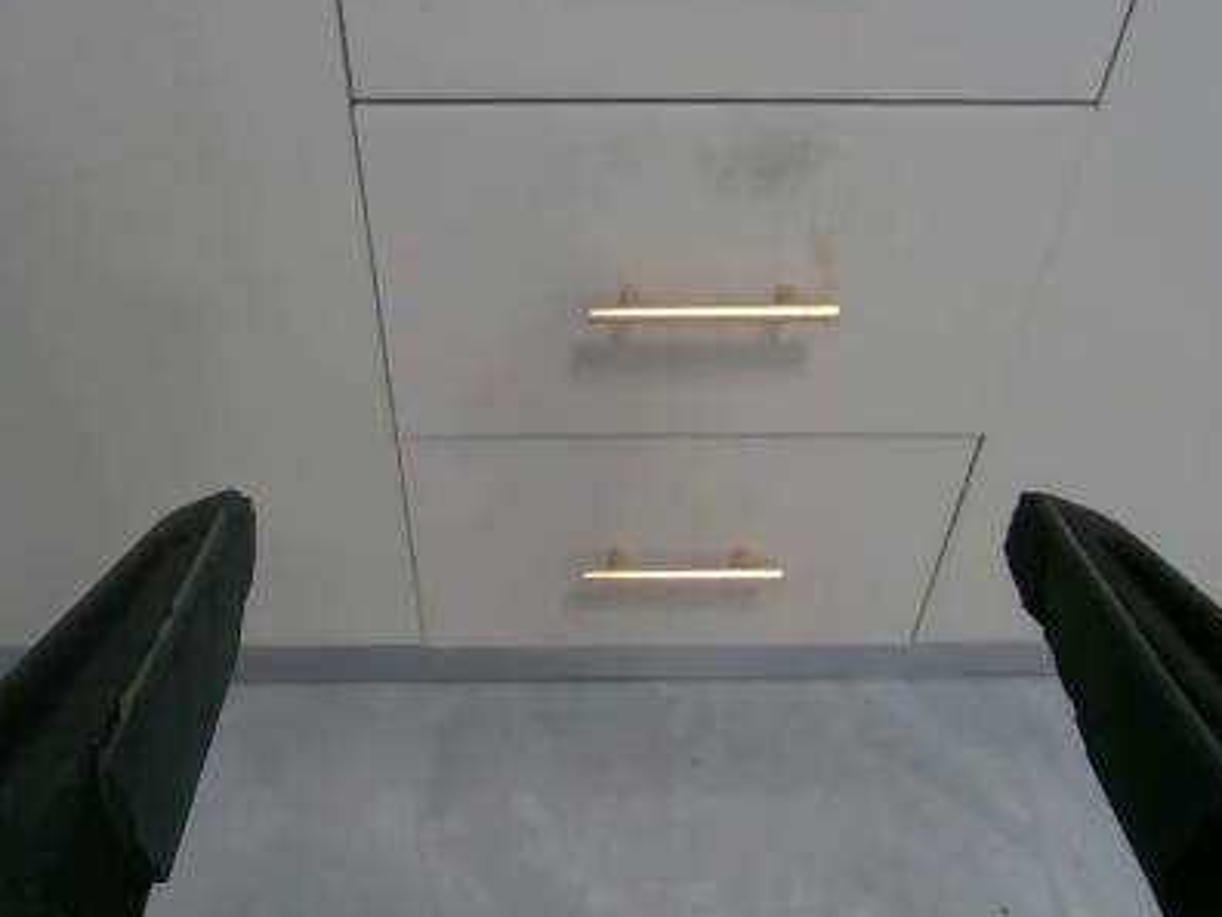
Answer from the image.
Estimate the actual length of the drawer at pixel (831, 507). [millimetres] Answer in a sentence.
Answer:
Tip to tip, the drawer at pixel (831, 507) measures about 398 mm.
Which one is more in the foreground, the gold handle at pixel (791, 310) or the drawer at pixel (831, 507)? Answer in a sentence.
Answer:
Between the gold handle at pixel (791, 310) and the drawer at pixel (831, 507), the one that comes first in depth is the gold handle.
